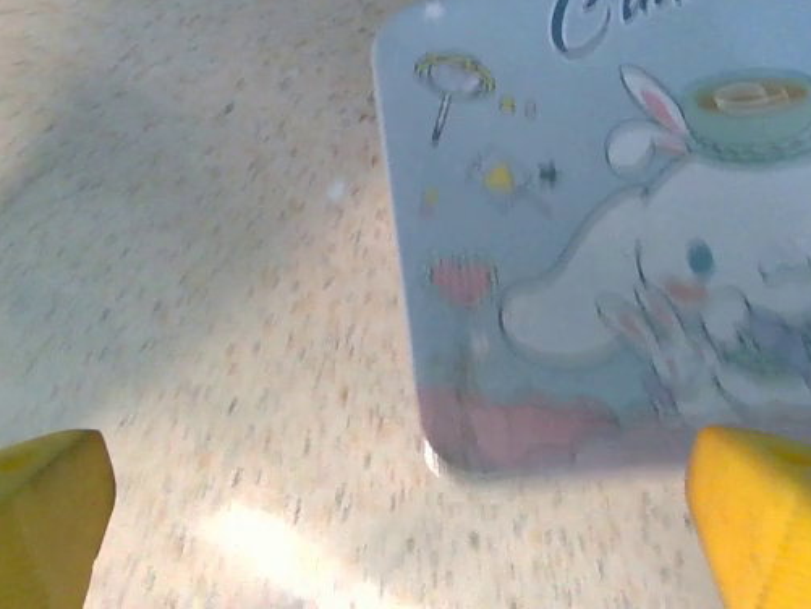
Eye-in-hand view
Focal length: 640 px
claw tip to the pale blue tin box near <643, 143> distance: 10.2 cm.
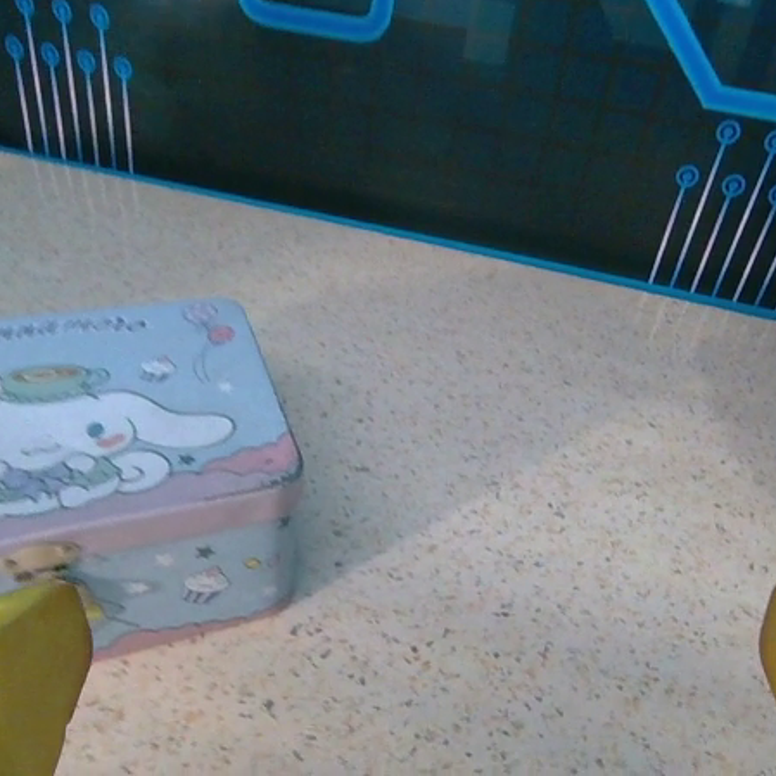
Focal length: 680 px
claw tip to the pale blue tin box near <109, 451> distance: 17.5 cm.
